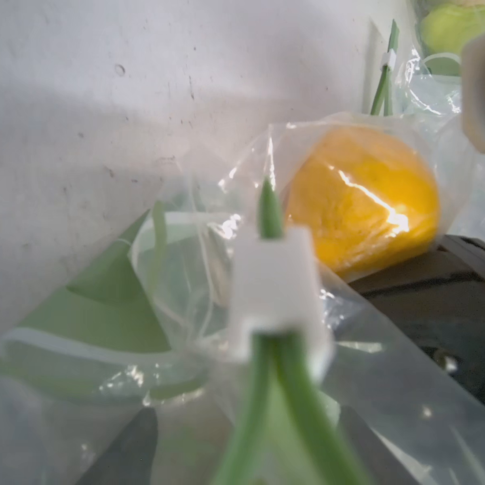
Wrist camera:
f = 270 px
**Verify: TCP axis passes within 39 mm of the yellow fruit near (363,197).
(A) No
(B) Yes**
A

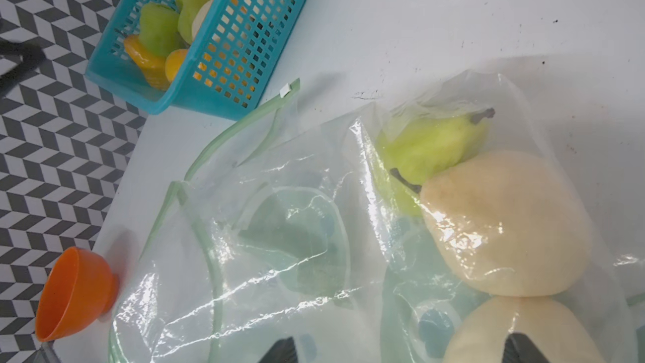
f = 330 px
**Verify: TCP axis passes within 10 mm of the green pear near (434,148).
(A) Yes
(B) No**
B

